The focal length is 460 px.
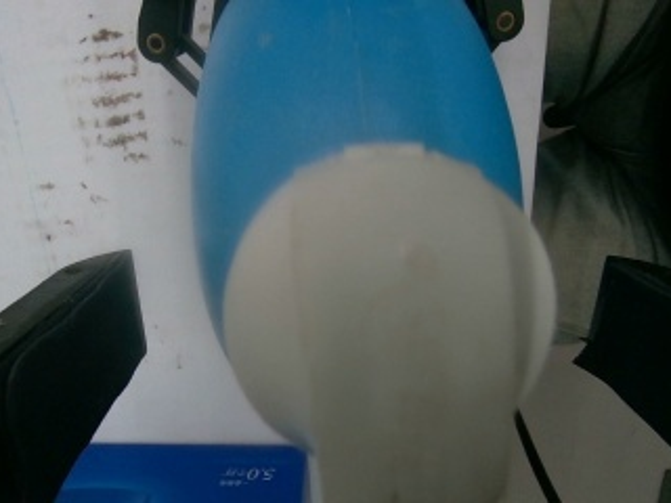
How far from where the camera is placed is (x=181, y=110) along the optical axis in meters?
0.255

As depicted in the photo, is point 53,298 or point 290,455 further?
point 290,455

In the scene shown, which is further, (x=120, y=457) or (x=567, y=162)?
(x=567, y=162)

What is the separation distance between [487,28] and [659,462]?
137.1 cm

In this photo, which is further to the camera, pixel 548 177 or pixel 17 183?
pixel 548 177

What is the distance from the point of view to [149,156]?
0.858 ft

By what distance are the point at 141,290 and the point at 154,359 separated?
49 mm

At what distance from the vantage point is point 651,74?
1.146ft

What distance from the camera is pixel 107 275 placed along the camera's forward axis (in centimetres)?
8.0

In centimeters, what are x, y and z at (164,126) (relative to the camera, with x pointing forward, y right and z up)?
(25.7, -9.8, 7.2)

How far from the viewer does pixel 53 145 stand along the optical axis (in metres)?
0.259

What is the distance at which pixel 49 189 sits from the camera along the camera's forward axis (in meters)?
0.266

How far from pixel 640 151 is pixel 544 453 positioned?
0.984 meters

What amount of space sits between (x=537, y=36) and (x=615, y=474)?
1.252m

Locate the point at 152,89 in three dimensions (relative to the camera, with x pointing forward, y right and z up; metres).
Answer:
(0.252, -0.103, 0.091)

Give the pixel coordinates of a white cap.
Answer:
[388, 315]

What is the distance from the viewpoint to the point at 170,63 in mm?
124

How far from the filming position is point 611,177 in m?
0.403
